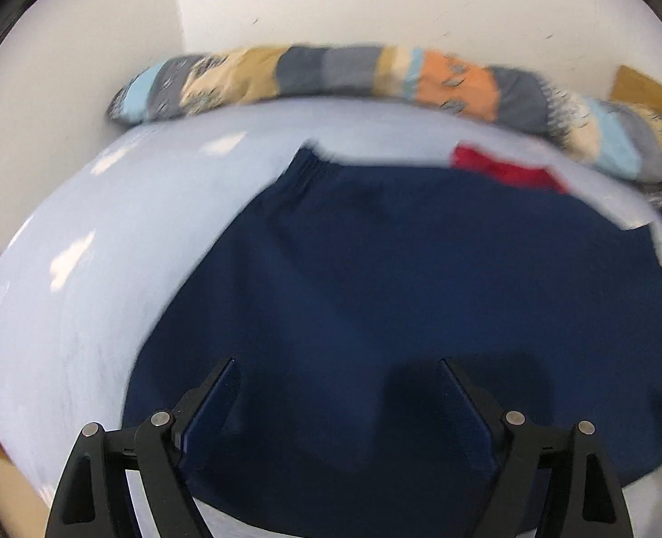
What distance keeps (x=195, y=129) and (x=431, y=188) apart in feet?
1.694

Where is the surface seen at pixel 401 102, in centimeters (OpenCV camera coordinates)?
(15.0, -36.9, 51.8)

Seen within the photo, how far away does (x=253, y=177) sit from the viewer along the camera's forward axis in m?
0.310

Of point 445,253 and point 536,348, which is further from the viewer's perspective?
point 445,253

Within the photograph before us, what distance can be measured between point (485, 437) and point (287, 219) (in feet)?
0.613

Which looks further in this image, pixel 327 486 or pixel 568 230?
pixel 568 230

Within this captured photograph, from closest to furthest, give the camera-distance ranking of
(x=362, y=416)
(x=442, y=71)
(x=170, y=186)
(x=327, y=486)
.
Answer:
(x=327, y=486), (x=362, y=416), (x=170, y=186), (x=442, y=71)

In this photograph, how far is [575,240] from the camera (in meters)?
0.181

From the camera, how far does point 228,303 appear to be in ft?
0.512

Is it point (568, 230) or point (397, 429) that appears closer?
point (397, 429)

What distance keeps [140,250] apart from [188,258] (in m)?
0.071

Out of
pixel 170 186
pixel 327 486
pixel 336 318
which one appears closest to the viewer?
pixel 327 486

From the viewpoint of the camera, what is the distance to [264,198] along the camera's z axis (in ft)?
0.734

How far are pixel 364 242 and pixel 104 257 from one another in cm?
28.1

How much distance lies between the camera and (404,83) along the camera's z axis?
1.522ft

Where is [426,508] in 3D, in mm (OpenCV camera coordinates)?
(41, 104, 82)

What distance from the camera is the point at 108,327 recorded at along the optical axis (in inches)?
6.95

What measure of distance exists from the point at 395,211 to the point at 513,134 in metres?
0.471

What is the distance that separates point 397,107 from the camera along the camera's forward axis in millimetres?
495

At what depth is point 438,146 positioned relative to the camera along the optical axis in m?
0.361

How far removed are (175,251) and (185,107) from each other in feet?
1.911

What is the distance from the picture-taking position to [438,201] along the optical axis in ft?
0.717

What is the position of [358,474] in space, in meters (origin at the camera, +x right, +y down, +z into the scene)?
(0.011, 0.089, 0.097)
